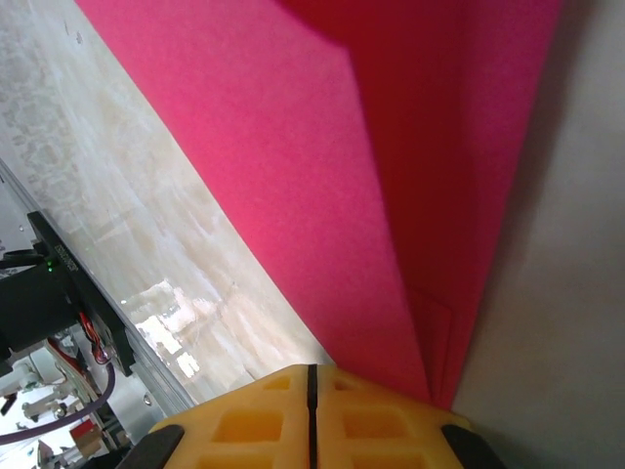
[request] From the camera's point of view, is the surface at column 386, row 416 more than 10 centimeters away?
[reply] No
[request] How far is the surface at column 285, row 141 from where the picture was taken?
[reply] About 6.3 centimeters from the camera.
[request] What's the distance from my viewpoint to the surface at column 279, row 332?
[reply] It's about 10.4 centimeters away.
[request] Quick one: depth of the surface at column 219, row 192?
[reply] Approximately 8.6 centimeters.
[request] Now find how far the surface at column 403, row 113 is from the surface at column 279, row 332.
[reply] Just about 7.2 centimeters.
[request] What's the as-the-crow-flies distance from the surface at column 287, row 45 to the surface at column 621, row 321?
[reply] Best guess: 5.4 centimeters.
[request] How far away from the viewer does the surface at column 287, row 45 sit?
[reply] The surface at column 287, row 45 sits about 5.4 centimeters away.
